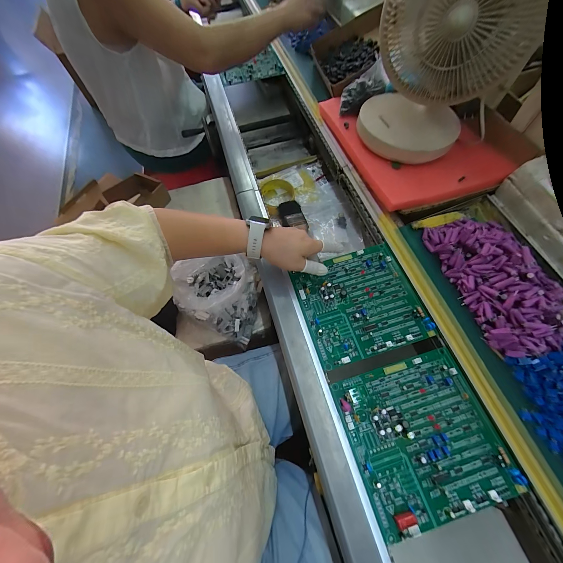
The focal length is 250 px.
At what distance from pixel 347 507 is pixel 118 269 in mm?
385

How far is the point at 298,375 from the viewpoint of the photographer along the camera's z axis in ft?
1.204

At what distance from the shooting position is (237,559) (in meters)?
0.237

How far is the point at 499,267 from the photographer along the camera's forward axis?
385mm

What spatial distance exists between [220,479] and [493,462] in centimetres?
33.4

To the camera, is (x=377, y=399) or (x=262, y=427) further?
(x=262, y=427)

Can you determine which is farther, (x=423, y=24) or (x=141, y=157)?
(x=141, y=157)

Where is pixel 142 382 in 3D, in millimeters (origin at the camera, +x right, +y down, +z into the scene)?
(-128, 93, 235)

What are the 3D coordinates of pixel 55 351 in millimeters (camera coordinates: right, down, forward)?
(-168, 52, 189)

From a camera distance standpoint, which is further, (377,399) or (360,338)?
(360,338)

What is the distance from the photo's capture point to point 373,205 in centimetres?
49.6

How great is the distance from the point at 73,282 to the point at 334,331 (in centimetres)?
33.3

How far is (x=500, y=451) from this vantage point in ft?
1.054

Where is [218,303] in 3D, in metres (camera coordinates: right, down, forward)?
(-0.133, 0.045, 0.532)

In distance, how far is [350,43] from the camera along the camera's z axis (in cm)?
68.3

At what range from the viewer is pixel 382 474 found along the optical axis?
1.054 ft

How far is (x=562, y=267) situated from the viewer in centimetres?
42.0

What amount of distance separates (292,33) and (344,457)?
1041 millimetres

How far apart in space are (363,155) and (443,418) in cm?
48.1

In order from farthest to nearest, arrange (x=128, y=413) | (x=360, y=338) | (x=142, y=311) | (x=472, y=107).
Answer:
(x=472, y=107) → (x=360, y=338) → (x=142, y=311) → (x=128, y=413)

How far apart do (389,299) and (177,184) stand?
0.864 meters

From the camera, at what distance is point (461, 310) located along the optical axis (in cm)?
39.8

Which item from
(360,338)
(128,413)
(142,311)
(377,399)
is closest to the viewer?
(128,413)
